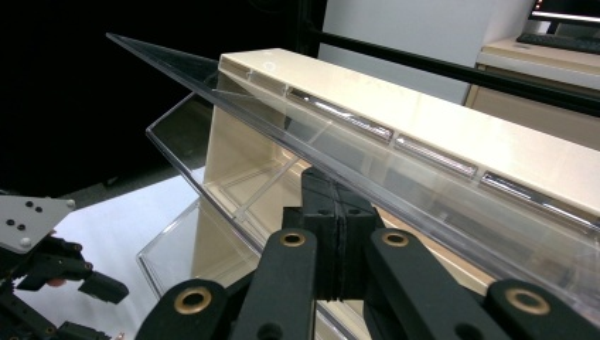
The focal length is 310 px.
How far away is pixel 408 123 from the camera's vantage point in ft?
0.51

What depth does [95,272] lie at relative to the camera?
11.49 inches

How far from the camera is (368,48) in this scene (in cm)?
108.0

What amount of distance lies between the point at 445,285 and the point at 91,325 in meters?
0.38

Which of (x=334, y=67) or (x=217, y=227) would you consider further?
(x=217, y=227)

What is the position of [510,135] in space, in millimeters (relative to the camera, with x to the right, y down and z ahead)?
(106, -17, 154)

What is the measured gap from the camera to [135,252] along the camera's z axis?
39.6cm

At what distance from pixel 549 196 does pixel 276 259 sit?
85 mm

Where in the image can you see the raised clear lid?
[269, 112]

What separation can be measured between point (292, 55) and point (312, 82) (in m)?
0.07

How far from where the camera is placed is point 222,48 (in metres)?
1.32

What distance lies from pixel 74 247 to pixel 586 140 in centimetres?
138.3

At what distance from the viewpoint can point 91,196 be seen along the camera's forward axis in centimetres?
129.8

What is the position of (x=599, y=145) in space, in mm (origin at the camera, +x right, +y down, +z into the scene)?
(977, -80, 997)

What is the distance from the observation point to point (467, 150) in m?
0.12

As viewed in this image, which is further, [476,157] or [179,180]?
[179,180]

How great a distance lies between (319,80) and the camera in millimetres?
214

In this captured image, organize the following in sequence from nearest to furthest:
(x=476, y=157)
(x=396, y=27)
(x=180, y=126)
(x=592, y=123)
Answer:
(x=476, y=157), (x=180, y=126), (x=592, y=123), (x=396, y=27)
